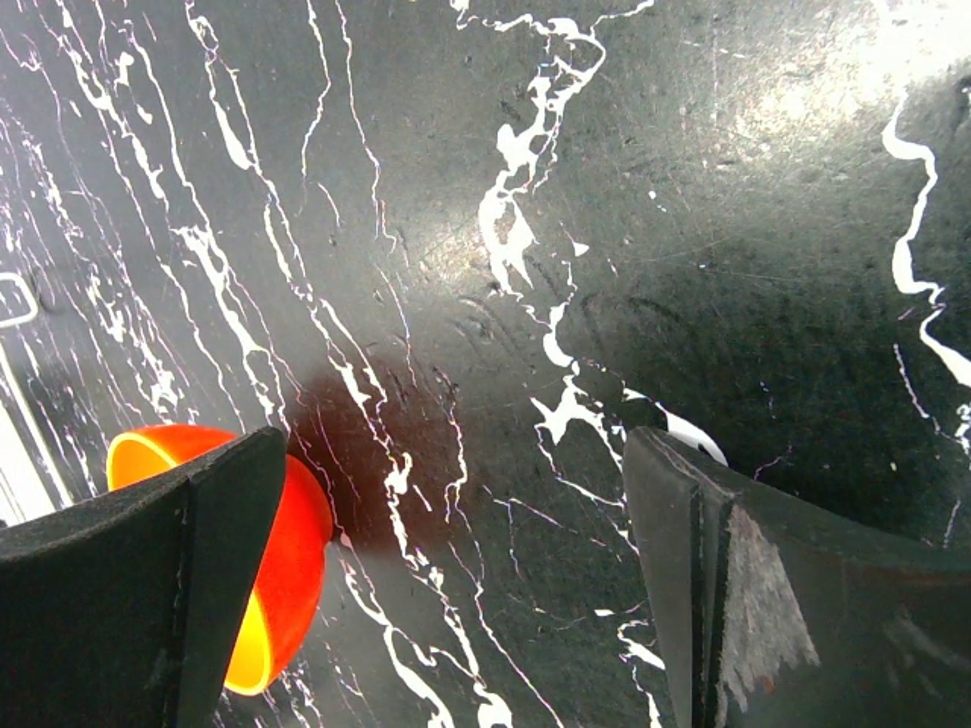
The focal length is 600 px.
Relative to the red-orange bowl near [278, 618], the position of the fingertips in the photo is higher.
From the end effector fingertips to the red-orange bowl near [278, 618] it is 10.8 centimetres.
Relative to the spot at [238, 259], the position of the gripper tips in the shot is lower.
